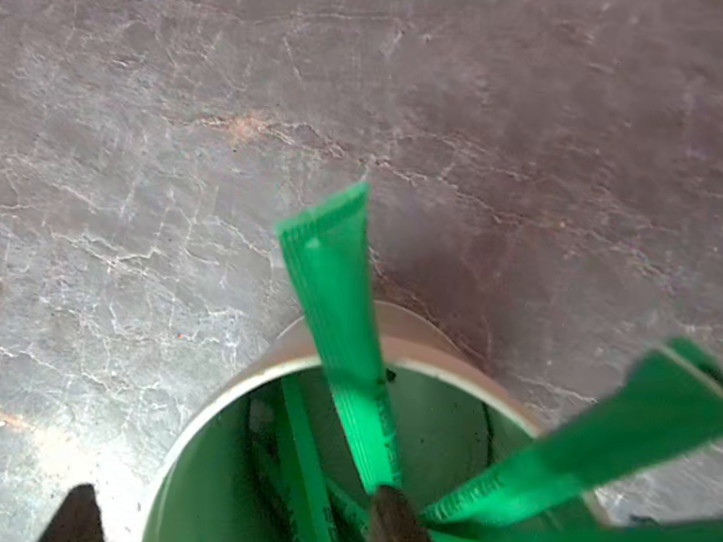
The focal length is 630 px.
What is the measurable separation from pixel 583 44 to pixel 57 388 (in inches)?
11.41

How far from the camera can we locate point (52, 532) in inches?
3.27

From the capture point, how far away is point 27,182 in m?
0.299

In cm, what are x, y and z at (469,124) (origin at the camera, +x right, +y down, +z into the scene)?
(4.7, -6.5, 29.9)

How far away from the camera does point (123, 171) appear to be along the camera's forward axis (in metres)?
0.299

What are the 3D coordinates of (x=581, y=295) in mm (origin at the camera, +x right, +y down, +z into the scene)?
(91, 7, 300)

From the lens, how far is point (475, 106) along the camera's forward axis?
29.9 cm

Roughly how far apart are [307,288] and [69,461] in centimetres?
25.2

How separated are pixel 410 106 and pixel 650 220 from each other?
0.110 metres

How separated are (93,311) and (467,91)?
20.4 centimetres

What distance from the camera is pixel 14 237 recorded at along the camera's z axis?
0.299 m

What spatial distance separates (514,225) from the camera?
0.984ft

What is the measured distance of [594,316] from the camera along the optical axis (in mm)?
301

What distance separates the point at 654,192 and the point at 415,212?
100 millimetres

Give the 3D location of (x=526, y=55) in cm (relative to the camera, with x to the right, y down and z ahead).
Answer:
(7.3, -9.4, 29.8)

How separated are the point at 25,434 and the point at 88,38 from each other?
0.189m

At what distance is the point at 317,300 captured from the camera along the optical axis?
4.17 inches

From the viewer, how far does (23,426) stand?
0.987 ft
